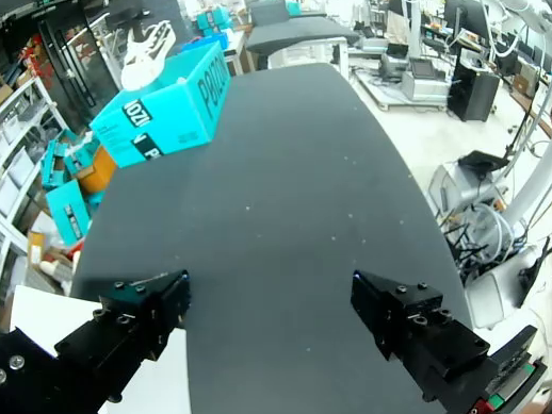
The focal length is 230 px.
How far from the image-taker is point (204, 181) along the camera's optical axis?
16.02 inches

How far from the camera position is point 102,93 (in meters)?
2.407

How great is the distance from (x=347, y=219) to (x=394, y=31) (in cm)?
319.2

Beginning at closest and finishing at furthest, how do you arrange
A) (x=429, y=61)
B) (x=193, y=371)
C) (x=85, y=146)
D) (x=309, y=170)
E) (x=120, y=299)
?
(x=120, y=299), (x=193, y=371), (x=309, y=170), (x=85, y=146), (x=429, y=61)

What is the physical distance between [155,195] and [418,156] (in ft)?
4.993

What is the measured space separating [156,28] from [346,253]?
1.983 ft

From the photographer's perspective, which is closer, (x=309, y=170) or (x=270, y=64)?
(x=309, y=170)

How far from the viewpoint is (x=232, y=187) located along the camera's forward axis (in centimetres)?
38.4

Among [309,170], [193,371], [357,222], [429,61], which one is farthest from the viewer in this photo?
[429,61]

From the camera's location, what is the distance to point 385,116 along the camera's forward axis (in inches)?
62.24

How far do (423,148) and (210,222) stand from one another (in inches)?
62.08

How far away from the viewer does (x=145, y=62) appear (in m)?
0.362

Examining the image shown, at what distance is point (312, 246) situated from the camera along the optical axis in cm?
29.6

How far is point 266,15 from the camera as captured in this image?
153.4 cm

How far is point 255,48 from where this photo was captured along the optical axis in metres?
1.093

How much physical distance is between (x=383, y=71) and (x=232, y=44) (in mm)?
1516

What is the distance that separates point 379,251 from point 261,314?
0.171 metres

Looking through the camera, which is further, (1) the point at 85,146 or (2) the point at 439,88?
(2) the point at 439,88

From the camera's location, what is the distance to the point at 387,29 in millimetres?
2138

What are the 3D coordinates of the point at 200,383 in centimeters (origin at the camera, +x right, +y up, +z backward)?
(-9.0, -22.0, -20.3)

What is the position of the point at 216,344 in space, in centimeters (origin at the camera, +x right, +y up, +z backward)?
(-7.1, -17.1, -23.5)

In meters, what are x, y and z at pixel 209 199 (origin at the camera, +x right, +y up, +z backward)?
(-0.114, 0.012, -0.376)

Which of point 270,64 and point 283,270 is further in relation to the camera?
point 270,64
